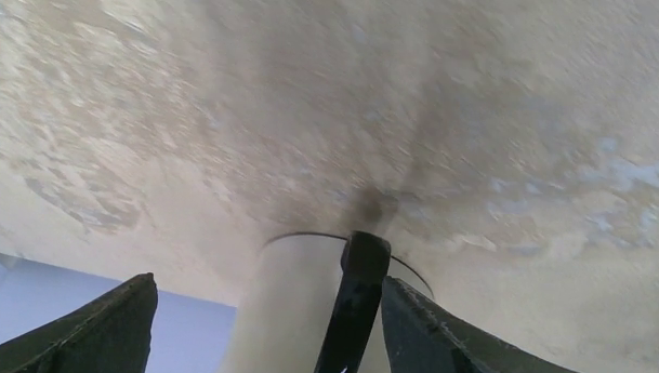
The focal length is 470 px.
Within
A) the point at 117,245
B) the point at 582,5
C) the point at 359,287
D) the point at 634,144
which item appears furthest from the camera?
the point at 117,245

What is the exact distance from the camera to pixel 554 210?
0.151 metres

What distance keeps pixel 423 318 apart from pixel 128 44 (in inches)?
4.78

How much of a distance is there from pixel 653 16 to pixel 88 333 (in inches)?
5.21

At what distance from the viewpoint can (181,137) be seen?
0.177 metres

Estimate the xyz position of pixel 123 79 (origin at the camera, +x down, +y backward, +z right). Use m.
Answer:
(-0.038, -0.160, -0.072)

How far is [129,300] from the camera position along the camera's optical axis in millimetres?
115

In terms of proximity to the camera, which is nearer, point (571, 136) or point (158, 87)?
point (571, 136)

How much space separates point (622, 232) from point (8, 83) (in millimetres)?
231

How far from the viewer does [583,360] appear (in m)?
0.219

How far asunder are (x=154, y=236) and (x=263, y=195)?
97mm

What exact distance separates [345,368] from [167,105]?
11.0 cm

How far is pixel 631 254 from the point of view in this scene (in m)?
0.157

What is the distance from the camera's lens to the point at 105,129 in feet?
0.612

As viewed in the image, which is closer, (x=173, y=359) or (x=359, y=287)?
(x=359, y=287)

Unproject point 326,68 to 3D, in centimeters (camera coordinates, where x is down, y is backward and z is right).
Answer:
(-3.3, -13.3, -0.1)

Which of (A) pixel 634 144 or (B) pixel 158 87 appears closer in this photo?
(A) pixel 634 144

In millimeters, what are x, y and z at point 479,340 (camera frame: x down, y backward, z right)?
(30, -93, 30)

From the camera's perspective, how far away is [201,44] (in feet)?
0.454

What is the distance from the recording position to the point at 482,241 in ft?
0.569

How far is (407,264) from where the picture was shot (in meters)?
0.199

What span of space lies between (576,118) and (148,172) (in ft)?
0.537

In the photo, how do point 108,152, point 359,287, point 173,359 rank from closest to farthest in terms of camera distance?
point 359,287 → point 108,152 → point 173,359
